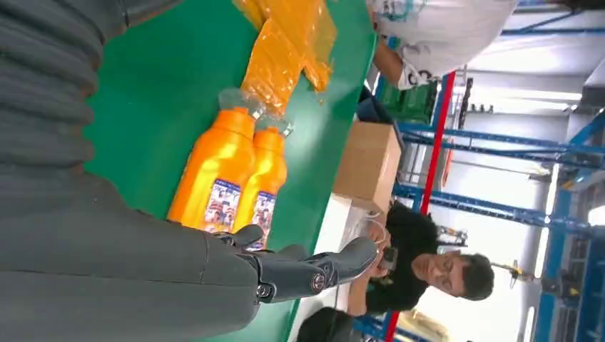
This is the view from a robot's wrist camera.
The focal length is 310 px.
**Which one is closer to the lens, pixel [137, 145] or pixel [382, 328], in this image?**
Pixel [137, 145]

**Depth-wise, how much farther is pixel [176, 26] than pixel [99, 136]?**
About 5.5 cm

**Pixel [230, 152] is how far from the camera?**
About 37.6 cm

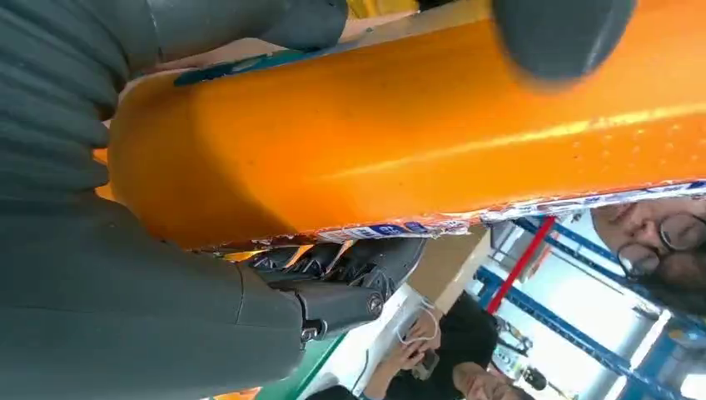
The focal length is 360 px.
**Which one is closer to the lens, pixel [405, 351] or pixel [450, 327], in this image?**
Pixel [405, 351]

**Depth-wise, how much farther is pixel [454, 348] than pixel [438, 247]?**
About 60.1 cm

**Pixel [480, 368] is how far from the camera?**
About 137.8 cm

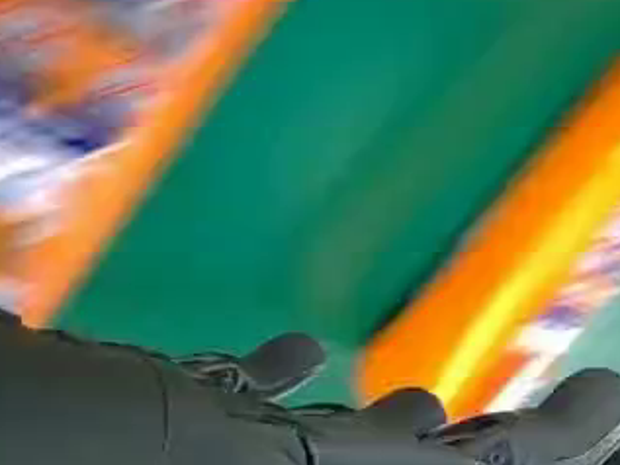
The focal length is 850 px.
**Which one is closer to the lens, pixel [255, 53] or pixel [562, 223], in this image?**
Pixel [255, 53]

**Depth-wise, how much farther is pixel [497, 387] than pixel [265, 51]?**
About 13.7 cm

**Pixel [581, 196] is how far from the camera?**
About 37.7 cm

